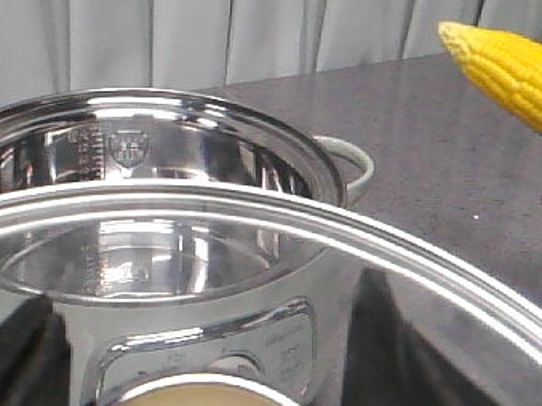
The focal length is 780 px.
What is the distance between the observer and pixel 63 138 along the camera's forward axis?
0.504m

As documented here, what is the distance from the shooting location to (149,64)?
34.07 inches

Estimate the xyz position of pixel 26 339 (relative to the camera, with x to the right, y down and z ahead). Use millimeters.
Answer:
(-31, 18, 100)

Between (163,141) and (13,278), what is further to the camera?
(163,141)

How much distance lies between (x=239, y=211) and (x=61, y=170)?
1.049 feet

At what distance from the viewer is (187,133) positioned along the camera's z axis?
529 millimetres

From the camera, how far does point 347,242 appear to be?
0.206m

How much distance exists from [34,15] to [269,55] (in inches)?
11.53

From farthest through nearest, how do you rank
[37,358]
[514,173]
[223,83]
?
[223,83] → [514,173] → [37,358]

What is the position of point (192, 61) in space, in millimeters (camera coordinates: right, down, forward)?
(-88, -160, 877)

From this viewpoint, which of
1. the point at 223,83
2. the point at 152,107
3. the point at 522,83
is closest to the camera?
the point at 522,83

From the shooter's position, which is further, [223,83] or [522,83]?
[223,83]

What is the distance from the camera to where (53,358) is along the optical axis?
0.106 metres

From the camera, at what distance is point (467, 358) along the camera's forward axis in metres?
0.545

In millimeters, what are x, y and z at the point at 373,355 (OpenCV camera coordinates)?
(15, 22, 116)

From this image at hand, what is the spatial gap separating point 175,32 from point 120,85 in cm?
8.3

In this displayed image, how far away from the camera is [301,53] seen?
0.955 m

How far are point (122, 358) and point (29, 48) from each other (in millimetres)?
503

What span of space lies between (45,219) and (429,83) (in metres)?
0.824

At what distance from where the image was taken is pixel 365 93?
92.3 centimetres

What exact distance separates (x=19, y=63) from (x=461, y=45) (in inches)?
18.38

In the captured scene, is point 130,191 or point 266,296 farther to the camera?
point 266,296

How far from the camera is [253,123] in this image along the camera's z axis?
20.11 inches
